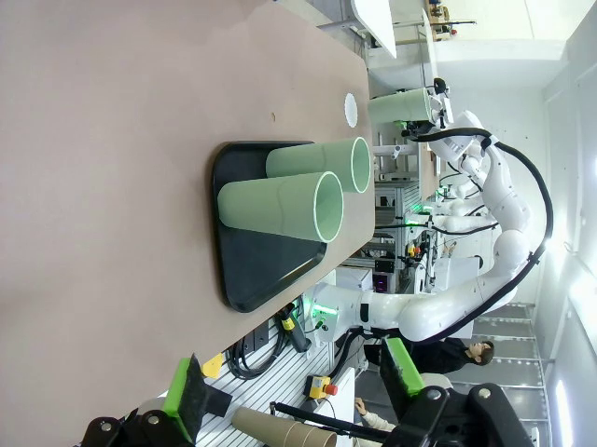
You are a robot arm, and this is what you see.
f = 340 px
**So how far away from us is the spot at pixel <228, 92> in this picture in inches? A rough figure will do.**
Roughly 18 in from the viewpoint.

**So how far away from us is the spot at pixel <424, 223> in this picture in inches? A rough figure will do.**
Roughly 100 in from the viewpoint.

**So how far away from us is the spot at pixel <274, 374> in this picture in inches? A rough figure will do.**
Roughly 35 in from the viewpoint.

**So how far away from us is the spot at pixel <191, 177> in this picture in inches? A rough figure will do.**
Roughly 16 in from the viewpoint.

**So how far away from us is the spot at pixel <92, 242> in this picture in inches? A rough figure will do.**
Roughly 12 in from the viewpoint.

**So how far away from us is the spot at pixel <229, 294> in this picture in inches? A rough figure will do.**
Roughly 19 in from the viewpoint.

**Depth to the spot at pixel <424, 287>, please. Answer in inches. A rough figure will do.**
108 in or so.

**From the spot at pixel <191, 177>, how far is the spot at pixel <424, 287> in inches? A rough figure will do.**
Estimated: 105 in.

